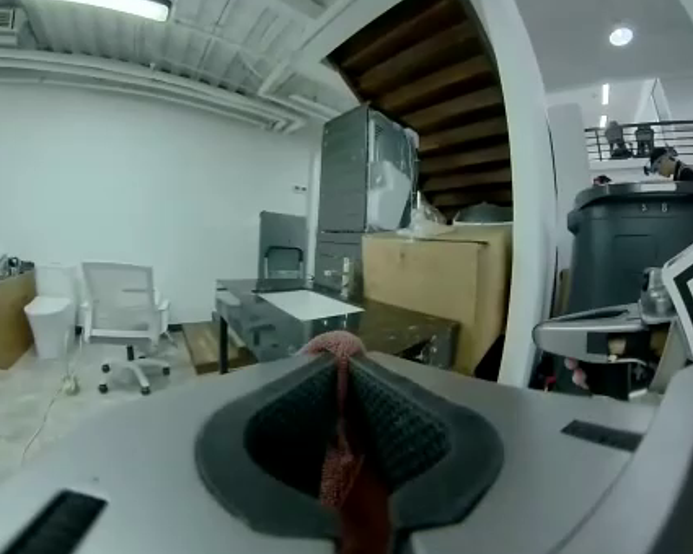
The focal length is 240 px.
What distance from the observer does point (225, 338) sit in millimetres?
1194

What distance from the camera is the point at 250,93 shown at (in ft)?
7.502

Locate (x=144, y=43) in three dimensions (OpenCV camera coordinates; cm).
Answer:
(-194.4, -210.8, 124.1)

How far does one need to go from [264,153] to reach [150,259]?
1826 mm

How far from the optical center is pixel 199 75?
6.212ft

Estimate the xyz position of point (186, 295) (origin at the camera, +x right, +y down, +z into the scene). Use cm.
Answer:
(-172.8, 25.8, 242.7)

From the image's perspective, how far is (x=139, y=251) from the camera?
2027 millimetres

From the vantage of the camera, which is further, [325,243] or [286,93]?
[286,93]

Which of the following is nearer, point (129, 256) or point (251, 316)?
point (251, 316)

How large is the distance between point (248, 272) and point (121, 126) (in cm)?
216.1

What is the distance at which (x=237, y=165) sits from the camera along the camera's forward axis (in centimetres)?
254.1

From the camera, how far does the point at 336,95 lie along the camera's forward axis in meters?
2.267

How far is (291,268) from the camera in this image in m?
2.979

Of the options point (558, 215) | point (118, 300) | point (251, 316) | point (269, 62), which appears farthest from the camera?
point (269, 62)

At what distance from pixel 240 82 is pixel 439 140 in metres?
2.325

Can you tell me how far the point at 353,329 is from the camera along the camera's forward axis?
692 millimetres

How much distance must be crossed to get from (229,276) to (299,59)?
237.4 centimetres

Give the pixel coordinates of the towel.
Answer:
[353,502]
